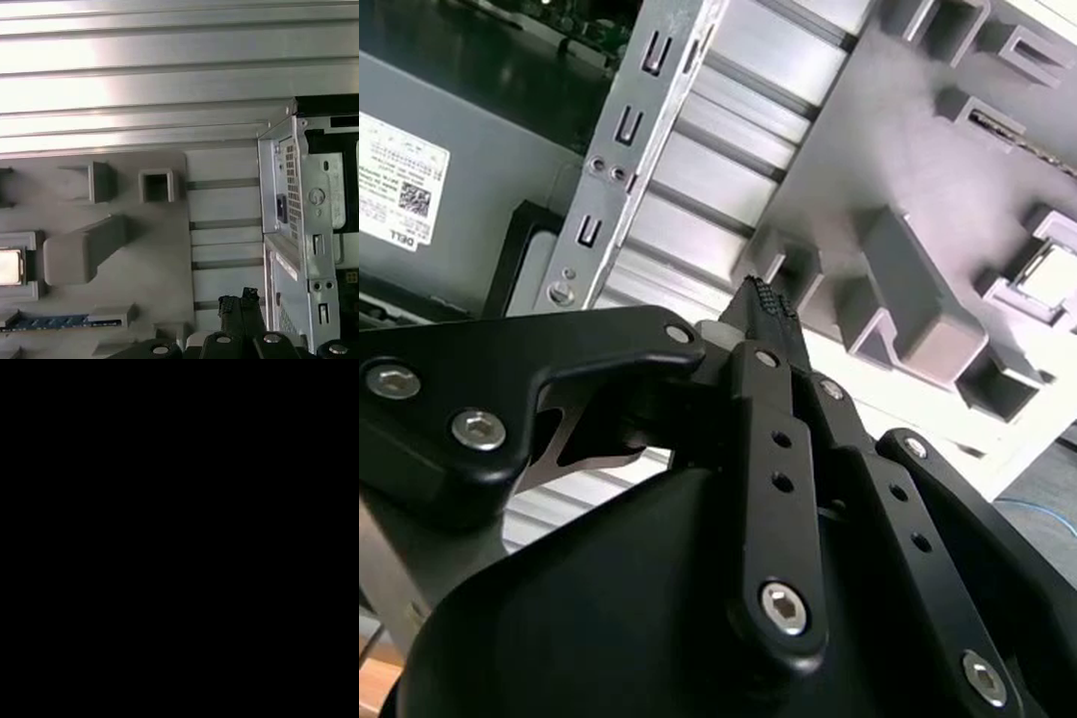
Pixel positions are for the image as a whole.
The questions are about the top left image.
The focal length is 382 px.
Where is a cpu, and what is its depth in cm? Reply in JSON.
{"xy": [5, 267], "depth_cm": 35.4}
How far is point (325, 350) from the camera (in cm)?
10.3
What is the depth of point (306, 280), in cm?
21.1
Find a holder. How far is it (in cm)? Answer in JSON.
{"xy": [161, 254], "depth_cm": 37.3}
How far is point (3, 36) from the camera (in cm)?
38.3
